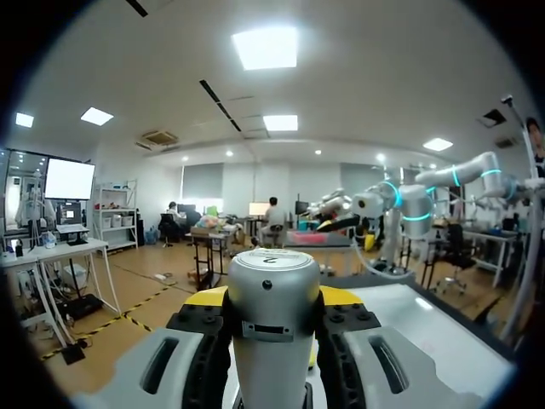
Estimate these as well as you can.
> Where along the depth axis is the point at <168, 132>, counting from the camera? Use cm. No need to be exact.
305
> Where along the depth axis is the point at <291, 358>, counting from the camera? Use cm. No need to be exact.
7
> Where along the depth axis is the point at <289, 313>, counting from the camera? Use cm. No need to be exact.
7
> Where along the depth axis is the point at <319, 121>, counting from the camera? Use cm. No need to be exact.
297
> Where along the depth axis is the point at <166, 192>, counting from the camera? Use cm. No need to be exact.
483
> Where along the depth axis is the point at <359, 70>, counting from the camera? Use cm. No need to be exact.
147
